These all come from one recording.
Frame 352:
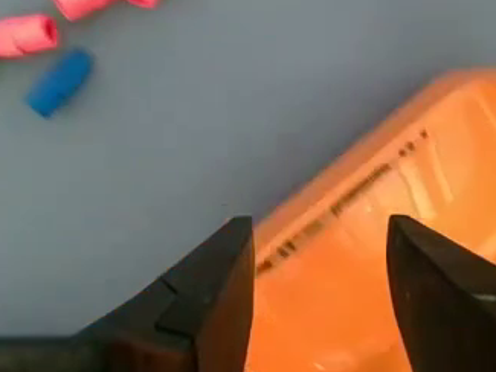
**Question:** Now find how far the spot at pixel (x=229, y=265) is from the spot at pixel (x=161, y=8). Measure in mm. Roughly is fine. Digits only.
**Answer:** 114

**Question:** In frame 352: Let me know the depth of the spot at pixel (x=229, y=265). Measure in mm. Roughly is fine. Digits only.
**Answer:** 81

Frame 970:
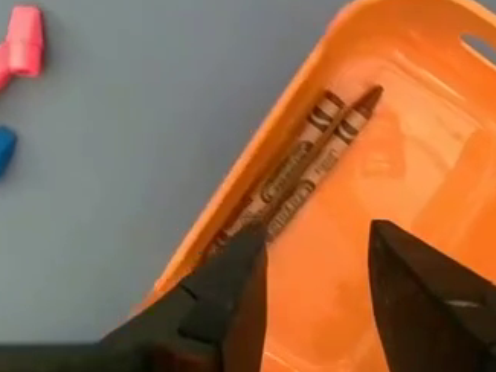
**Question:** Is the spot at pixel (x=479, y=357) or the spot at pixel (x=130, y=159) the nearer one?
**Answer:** spot at pixel (x=479, y=357)

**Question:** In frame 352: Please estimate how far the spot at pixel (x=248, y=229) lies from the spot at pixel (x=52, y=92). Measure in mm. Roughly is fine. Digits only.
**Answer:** 96

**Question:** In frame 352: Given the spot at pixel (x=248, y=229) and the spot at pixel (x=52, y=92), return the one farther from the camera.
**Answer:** spot at pixel (x=52, y=92)

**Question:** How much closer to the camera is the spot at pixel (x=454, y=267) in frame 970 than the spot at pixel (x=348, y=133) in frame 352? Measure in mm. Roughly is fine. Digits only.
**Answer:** 113

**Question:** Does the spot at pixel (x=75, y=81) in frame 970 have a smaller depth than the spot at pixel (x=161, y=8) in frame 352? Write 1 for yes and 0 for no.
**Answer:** 0

